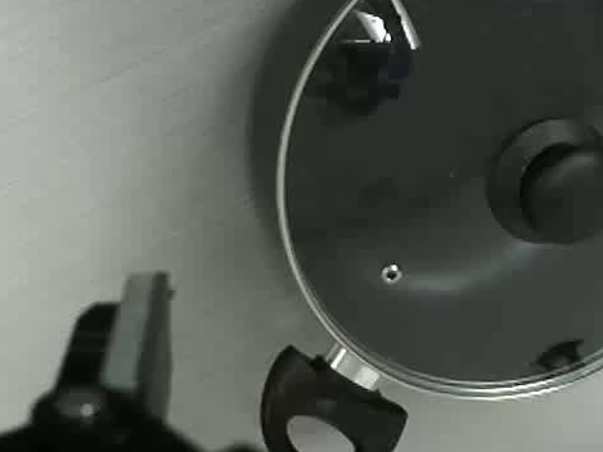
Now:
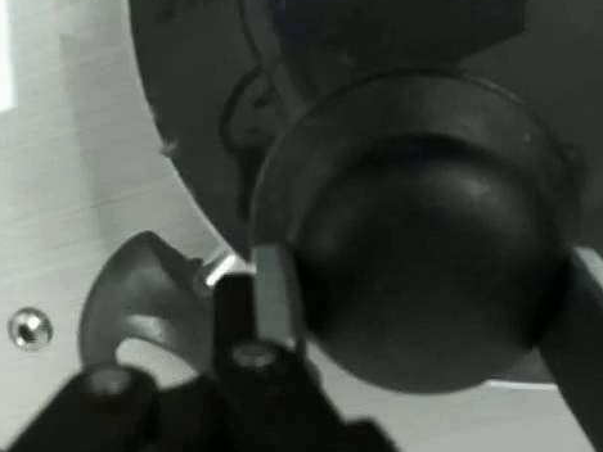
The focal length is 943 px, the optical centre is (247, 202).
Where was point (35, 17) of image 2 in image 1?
[127, 220]
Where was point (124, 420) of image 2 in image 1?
on the gripper
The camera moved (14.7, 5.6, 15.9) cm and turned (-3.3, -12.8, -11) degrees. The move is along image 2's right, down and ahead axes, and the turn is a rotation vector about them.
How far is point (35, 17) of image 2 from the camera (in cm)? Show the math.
Same point in image 1: (127, 220)
Lens distortion: small
With the camera's turn undone = (127, 220) rotated by (3.3, 12.8, 11) degrees = (341, 163)
Shift in x = 341 - 35 = 306 px
Pixels from centre = 341 - 247 = 94 px
Depth = (focal length × move right - pixels from centre × move ahead) / shift = (943 × 14.7 - 94 × 15.9) / 306 = (13862.1 - 1494.6) / 306 = 12367.5 / 306 = 40.4 cm
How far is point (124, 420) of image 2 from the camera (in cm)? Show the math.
Same point in image 1: it moves with the camera, so can't triangulate
Depth by eye ≈ 11.1 cm
